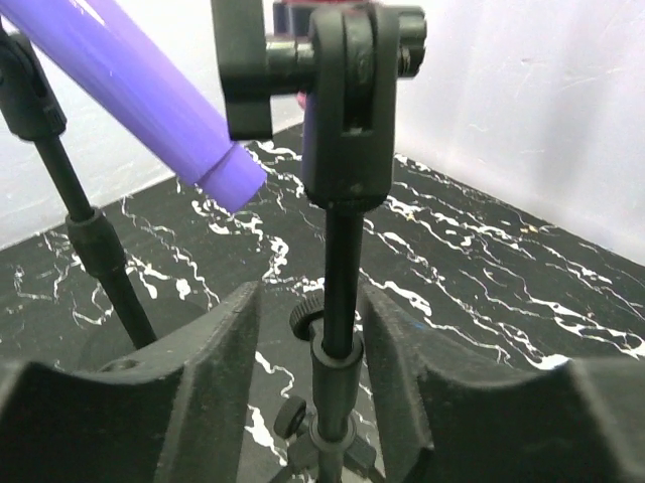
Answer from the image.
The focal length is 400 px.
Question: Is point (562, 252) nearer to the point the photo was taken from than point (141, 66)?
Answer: No

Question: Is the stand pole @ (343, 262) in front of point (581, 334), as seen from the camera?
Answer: Yes

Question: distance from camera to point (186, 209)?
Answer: 0.472 meters

